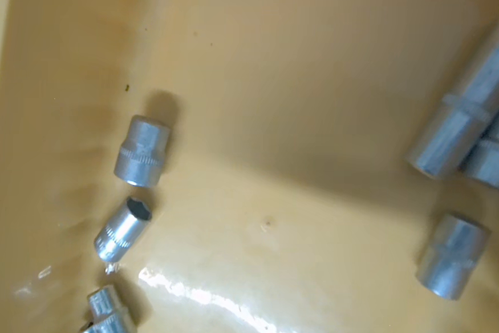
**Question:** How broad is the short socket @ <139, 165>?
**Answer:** 0.018 m

